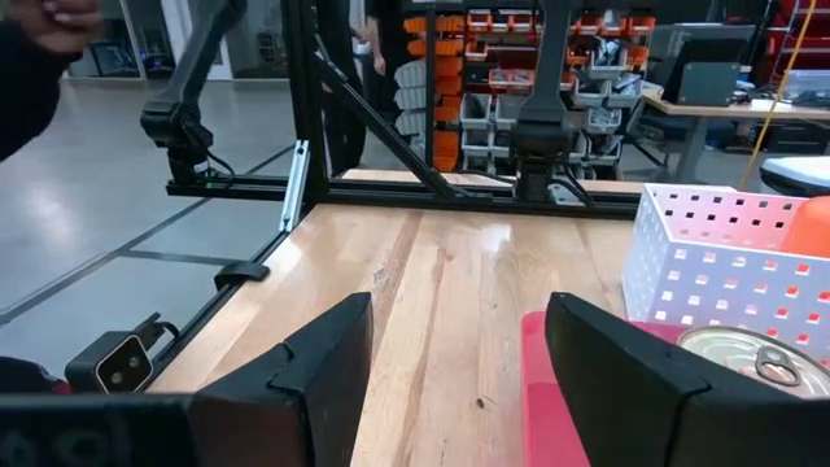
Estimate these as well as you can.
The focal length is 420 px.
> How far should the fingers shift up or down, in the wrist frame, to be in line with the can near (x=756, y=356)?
I'd say 11.2 cm down.
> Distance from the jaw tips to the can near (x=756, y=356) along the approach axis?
That'd be 12.9 cm.
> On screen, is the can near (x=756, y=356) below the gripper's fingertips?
Yes.
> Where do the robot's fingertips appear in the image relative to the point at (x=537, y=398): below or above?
In the image, the robot's fingertips are above the point at (x=537, y=398).
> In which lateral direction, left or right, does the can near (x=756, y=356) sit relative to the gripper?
For the can near (x=756, y=356), it's right.
